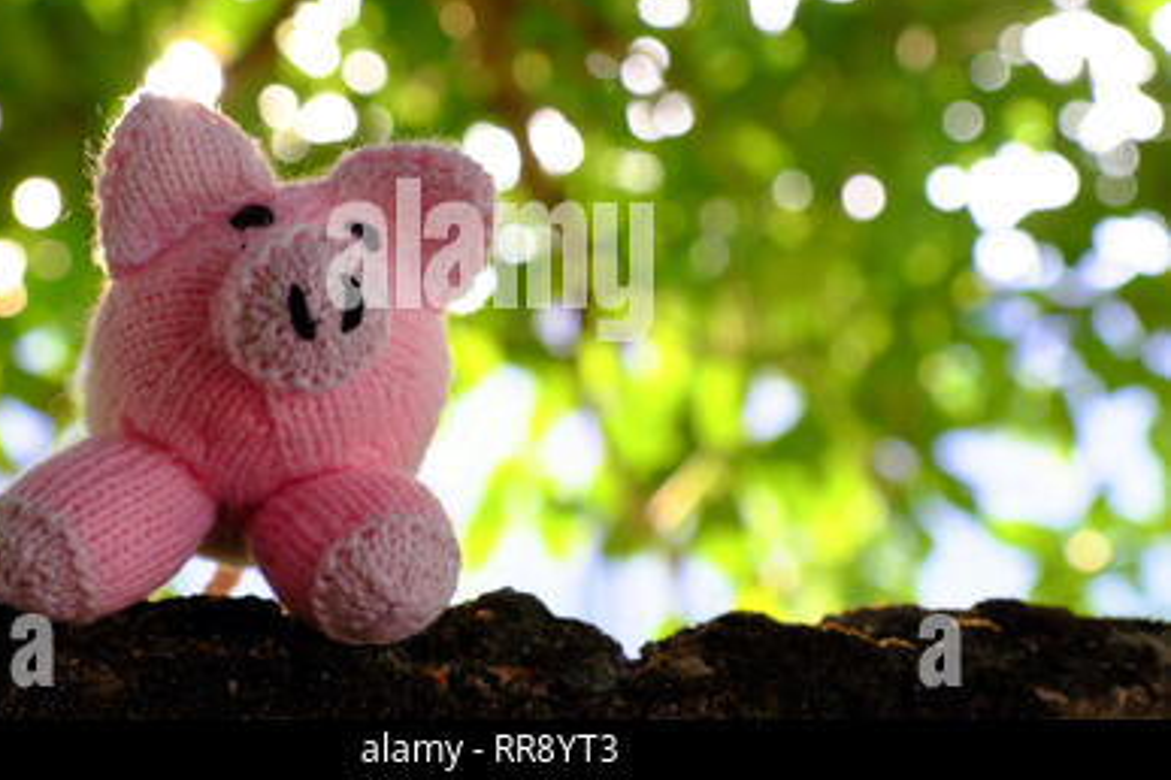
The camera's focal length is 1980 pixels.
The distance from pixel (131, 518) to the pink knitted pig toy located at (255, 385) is 33 mm.
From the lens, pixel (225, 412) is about 361 mm away.
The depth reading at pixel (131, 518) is 348 mm.
